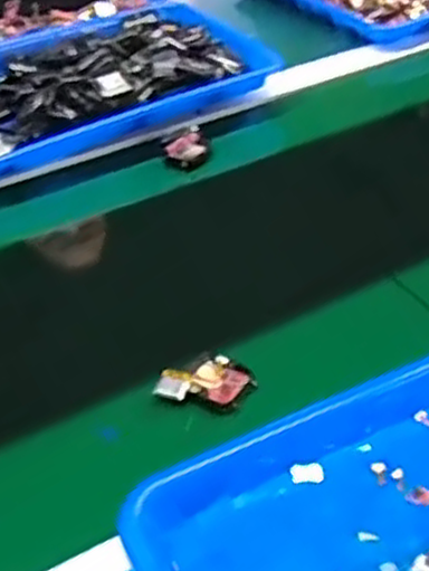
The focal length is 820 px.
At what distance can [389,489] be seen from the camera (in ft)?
1.483

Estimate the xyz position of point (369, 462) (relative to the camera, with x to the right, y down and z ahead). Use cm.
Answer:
(8.9, 10.1, 46.8)

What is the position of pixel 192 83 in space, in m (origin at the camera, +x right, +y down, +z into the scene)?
(-0.021, -0.193, 0.784)

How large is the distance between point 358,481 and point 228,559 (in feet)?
0.285

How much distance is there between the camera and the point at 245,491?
17.96 inches

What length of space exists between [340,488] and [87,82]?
0.472m

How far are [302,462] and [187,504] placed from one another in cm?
7.1

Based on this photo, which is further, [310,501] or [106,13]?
[106,13]

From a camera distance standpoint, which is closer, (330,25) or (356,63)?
(356,63)

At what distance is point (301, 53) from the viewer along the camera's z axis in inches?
40.94

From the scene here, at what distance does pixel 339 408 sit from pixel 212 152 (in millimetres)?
331

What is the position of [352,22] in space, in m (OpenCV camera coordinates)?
(0.155, -0.295, 0.909)

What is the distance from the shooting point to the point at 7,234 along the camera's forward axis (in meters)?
0.761

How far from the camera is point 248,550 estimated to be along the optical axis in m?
0.428

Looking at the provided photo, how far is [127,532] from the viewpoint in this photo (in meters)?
0.417

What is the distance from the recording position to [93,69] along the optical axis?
2.571 feet

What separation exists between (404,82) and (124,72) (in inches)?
11.41

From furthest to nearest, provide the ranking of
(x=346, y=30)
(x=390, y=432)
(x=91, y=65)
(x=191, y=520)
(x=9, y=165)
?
(x=346, y=30) > (x=91, y=65) > (x=9, y=165) > (x=390, y=432) > (x=191, y=520)

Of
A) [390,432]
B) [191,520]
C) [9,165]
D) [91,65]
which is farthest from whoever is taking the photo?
[91,65]

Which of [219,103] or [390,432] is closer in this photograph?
[390,432]

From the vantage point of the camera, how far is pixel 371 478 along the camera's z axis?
1.507 feet

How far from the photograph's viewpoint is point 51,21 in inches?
37.39

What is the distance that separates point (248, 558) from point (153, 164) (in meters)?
0.410
